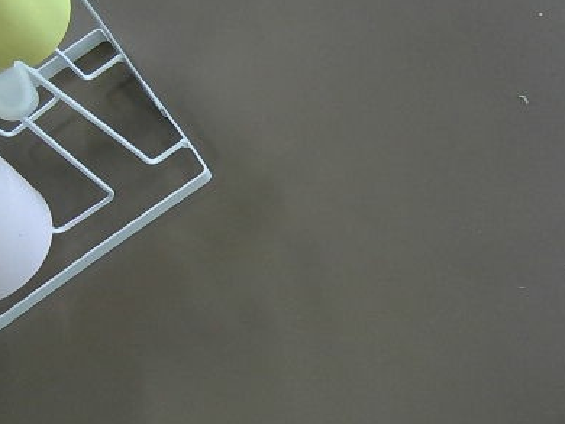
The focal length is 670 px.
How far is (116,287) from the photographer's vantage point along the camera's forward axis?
0.428m

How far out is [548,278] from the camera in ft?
1.310

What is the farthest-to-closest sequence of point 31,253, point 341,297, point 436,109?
point 436,109 > point 341,297 > point 31,253

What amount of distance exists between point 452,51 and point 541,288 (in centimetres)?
16.7

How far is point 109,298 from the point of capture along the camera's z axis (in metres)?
0.427

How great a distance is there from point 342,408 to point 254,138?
181 millimetres

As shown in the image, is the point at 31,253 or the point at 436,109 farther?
the point at 436,109

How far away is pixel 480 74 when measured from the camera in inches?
17.36

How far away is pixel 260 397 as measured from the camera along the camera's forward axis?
399 mm

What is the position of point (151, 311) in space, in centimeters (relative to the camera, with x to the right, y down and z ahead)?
(-8.1, 6.2, 42.1)

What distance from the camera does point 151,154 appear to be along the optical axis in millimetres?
450

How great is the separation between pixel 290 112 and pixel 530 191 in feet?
0.535

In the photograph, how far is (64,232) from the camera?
17.37 inches

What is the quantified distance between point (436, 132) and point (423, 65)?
0.048 metres

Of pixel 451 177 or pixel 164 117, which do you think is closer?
pixel 451 177

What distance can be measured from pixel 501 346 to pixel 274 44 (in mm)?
248

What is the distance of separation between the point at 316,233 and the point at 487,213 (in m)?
0.108

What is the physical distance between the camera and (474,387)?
38.7 cm

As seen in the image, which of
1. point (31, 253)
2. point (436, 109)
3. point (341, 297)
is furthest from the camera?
point (436, 109)

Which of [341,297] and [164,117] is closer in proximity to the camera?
[341,297]

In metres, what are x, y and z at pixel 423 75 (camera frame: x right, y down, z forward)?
(0.094, -0.091, 0.445)

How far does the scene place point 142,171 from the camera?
447mm

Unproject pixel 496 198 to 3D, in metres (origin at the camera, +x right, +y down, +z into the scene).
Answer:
(0.134, -0.008, 0.417)
